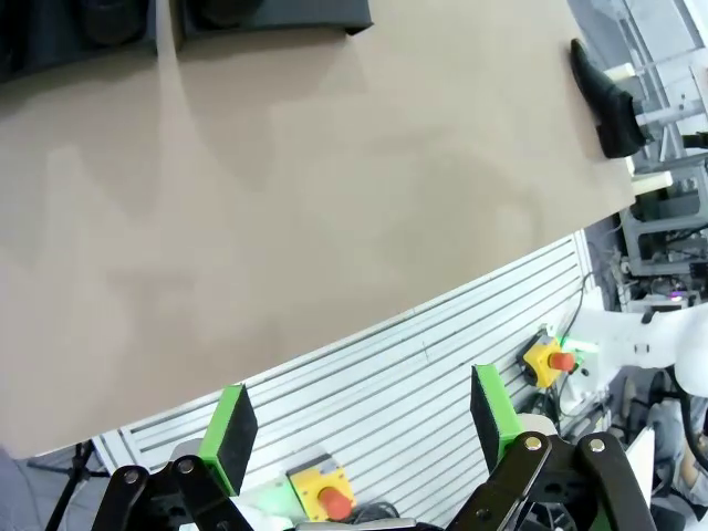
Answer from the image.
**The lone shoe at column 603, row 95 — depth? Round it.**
65cm from the camera.

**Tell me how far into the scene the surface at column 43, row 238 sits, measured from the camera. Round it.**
31cm.

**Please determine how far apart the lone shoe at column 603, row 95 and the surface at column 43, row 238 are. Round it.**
I'd say 94cm.

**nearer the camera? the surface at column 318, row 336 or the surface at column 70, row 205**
The surface at column 70, row 205 is in front.

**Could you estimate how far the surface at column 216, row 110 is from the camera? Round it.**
The depth is 39cm.

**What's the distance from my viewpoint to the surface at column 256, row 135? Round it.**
Depth: 41cm.

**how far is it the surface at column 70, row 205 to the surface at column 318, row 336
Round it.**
That's roughly 30cm.

